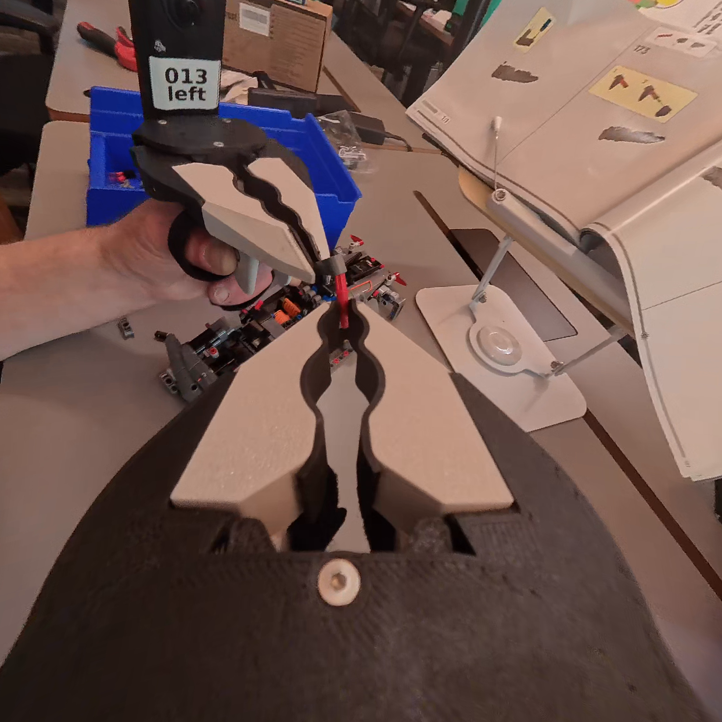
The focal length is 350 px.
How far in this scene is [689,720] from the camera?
0.152ft

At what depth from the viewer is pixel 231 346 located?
333 millimetres

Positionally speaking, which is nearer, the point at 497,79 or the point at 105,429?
the point at 105,429

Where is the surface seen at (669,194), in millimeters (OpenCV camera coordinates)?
(233, -128, 274)

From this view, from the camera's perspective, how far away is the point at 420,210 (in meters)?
0.640

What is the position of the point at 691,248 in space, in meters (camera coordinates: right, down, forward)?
(0.243, -0.085, 0.270)

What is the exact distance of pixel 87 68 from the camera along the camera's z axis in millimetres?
582

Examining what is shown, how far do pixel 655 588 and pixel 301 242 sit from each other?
45.2 cm

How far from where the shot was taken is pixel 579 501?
6.8 centimetres

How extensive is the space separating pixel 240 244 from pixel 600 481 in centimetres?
44.8

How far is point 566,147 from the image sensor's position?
12.95 inches

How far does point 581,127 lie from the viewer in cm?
32.7

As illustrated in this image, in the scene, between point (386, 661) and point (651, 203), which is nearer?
point (386, 661)

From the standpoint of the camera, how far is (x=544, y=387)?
46.7 cm

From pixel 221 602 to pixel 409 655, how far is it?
25 millimetres

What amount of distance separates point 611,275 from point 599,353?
0.284m

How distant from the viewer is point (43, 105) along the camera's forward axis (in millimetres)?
778

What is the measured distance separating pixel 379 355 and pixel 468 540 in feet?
0.171

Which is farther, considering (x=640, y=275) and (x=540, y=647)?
(x=640, y=275)

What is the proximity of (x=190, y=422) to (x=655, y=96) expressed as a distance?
44.7cm

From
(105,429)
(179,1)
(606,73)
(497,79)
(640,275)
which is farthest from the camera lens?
(497,79)

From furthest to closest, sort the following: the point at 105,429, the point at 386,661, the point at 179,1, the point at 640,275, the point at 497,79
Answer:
1. the point at 497,79
2. the point at 105,429
3. the point at 640,275
4. the point at 179,1
5. the point at 386,661

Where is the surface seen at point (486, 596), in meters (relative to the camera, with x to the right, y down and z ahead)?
(0.017, 0.032, 0.052)
